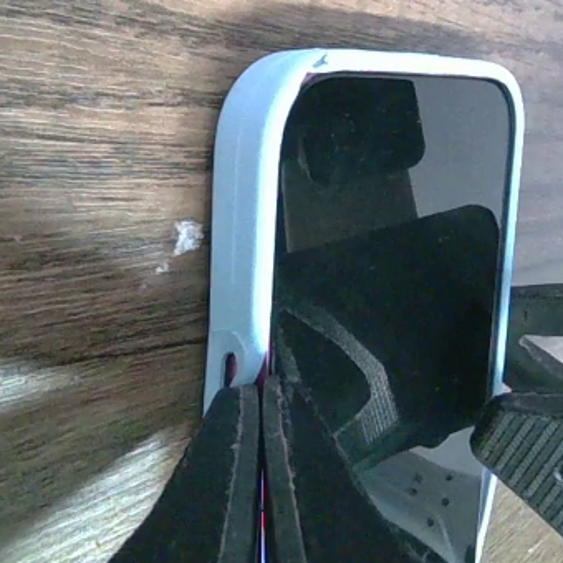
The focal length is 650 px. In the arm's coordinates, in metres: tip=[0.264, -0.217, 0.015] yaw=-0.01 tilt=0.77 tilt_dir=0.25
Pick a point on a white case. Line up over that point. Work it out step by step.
White case: pixel (244, 216)
Where the gripper would land: (210, 392)
Error right in the image ≈ 0.000 m
Error up in the image ≈ 0.031 m
Image right, in the arm's axes = (cos(yaw), sin(yaw)) = (cos(-0.01), sin(-0.01)) = (1.000, -0.010)
Image up, in the arm's axes = (-sin(yaw), cos(yaw)) = (0.010, 1.000)
Move = error right · image right + error up · image up = 0.000 · (1.000, -0.010) + 0.031 · (0.010, 1.000) = (0.000, 0.031) m
Target = tip + move = (0.264, -0.217) + (0.000, 0.031) = (0.264, -0.186) m
Length of the move = √(0.000² + 0.031²) = 0.031 m
Lined up already (within 0.02 m)? 0.031 ≥ 0.02, so no
